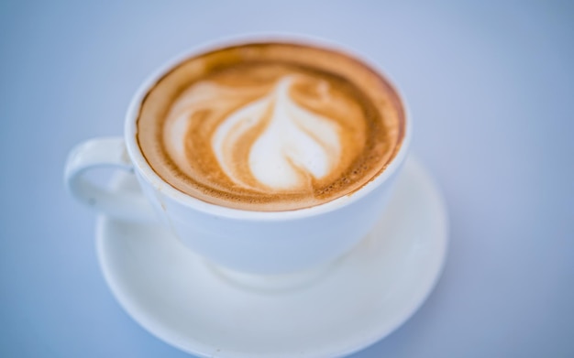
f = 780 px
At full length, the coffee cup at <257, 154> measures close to 123 mm.
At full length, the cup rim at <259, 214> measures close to 95 mm.
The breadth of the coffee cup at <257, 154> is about 84 mm.
